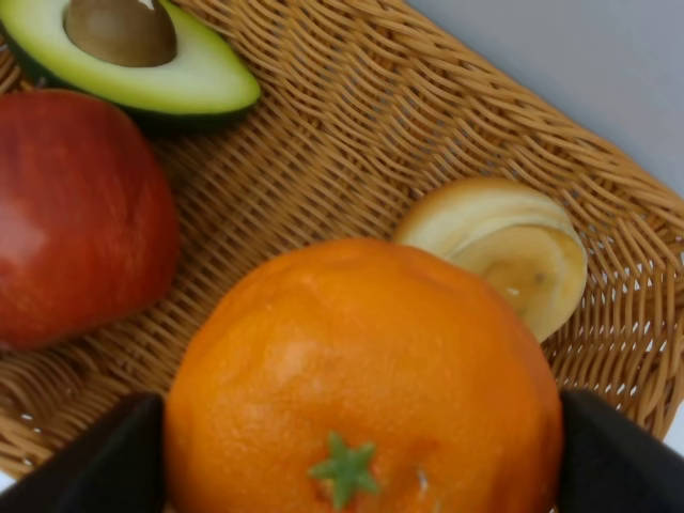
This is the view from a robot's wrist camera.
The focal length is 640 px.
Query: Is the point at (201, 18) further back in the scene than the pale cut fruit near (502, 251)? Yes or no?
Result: yes
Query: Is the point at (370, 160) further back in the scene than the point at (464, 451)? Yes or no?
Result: yes
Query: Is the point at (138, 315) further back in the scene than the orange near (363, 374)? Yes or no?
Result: yes
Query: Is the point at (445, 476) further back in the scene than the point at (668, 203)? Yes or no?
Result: no
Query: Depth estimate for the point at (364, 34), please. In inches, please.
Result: about 8.8 in
